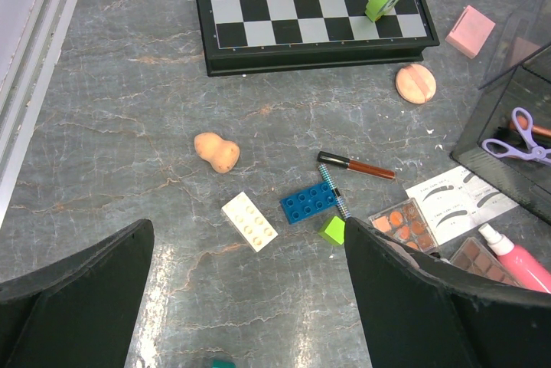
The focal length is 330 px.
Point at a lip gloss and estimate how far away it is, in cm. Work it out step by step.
Pixel: (326, 157)
Edge pixels: (317, 155), (395, 176)
Size in the image = sqrt((395 - 317)**2 + (176 - 155)**2) = 81 px
Physical size ~ 10.4 cm
Depth = focal length * physical size / size in the image = 330 * 10.4 / 81 = 42.4 cm
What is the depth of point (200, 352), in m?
0.351
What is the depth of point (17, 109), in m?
0.387
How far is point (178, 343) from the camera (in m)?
0.350
